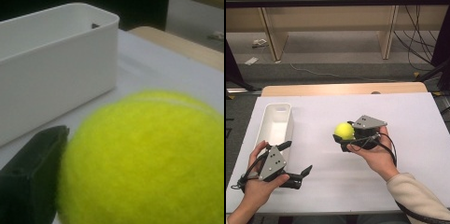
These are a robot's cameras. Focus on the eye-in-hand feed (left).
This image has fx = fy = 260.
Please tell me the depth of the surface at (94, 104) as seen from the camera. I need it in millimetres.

Roughly 339 millimetres

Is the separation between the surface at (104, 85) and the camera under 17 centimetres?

No

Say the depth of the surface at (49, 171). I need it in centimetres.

Roughly 7.9 centimetres

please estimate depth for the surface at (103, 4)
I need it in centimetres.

Roughly 119.3 centimetres

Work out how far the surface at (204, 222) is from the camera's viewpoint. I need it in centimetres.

Roughly 6.6 centimetres

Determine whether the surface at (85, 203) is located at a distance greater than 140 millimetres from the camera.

No

